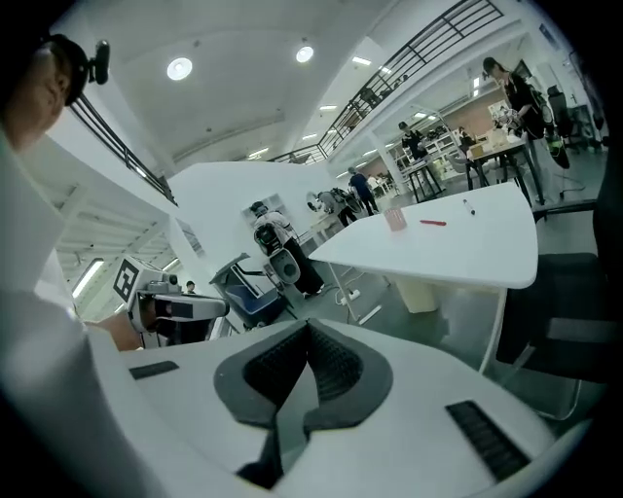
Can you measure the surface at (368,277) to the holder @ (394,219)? Approximately 4.2 feet
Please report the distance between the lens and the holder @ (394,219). Approximately 2.0 feet
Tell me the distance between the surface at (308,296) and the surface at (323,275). Approximately 1.7 feet
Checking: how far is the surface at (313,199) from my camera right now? Approximately 13.1 feet
